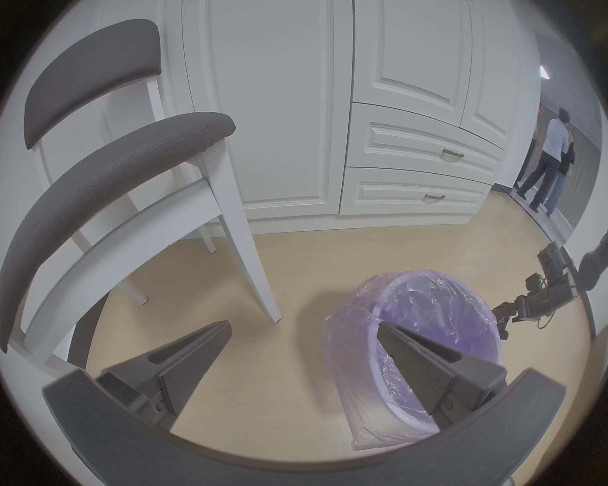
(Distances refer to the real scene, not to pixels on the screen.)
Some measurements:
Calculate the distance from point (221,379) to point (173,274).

416 millimeters

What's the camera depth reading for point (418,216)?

617 millimeters

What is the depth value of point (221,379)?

298 millimeters

